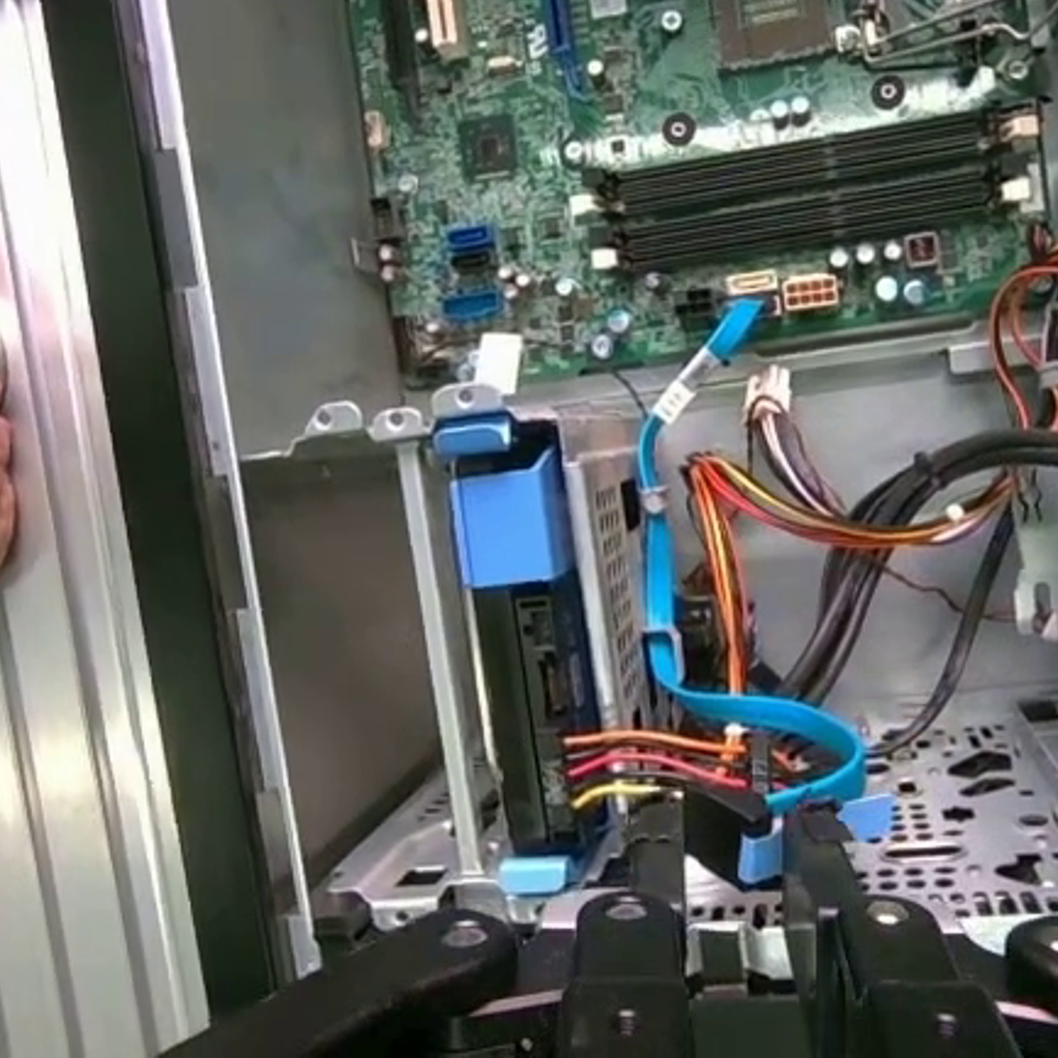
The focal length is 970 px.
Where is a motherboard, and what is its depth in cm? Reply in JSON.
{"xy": [656, 103], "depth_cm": 35.5}
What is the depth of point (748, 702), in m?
0.262
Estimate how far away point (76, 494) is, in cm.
42.4
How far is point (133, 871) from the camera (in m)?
0.432
